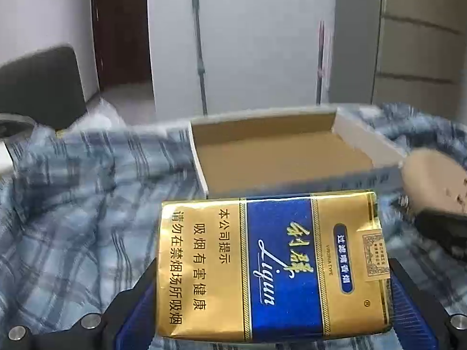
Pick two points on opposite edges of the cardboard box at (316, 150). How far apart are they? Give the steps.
True size ≈ 27.3 cm
Endpoints: (194, 154), (396, 148)
Size in pixels = √((396 - 194)² + (154 - 148)²) = 202 px
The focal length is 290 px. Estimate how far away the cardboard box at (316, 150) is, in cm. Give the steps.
Distance from the camera = focal length × true size / size in pixels = 290 × 27.3 / 202 = 39.2 cm
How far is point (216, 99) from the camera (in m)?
1.47
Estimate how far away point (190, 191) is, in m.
0.33
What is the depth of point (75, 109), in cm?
88.6
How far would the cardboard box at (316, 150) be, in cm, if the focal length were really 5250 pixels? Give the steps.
Distance from the camera = focal length × true size / size in pixels = 5250 × 27.3 / 202 = 709.5 cm
